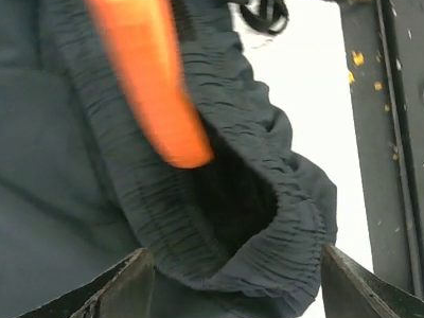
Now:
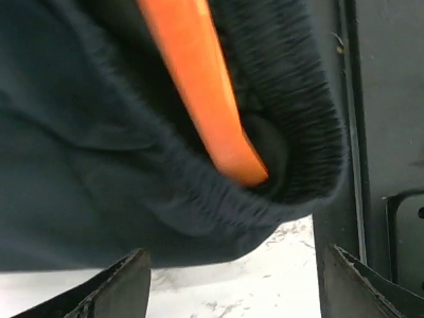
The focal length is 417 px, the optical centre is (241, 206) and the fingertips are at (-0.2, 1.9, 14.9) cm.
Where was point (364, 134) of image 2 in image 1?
[421, 228]
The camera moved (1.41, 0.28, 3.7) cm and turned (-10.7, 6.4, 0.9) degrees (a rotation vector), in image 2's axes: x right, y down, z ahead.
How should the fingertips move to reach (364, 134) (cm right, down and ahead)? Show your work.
Match in image 1: (421, 228)
Lens distortion: small, but the parallax is too slight for a reliable depth
Depth ≈ 21.2 cm
Right of the camera = (x - centre x) * depth / focal length = (364 - 241) * 21.2 / 417 = 6.3 cm
Down from the camera = (y - centre y) * depth / focal length = (134 - 206) * 21.2 / 417 = -3.7 cm
From the fingertips = (right, down, depth) - fingertips = (6.3, -3.7, 21.2) - (-0.2, 1.9, 14.9) = (6.5, -5.6, 6.3) cm
Between the fingers? no
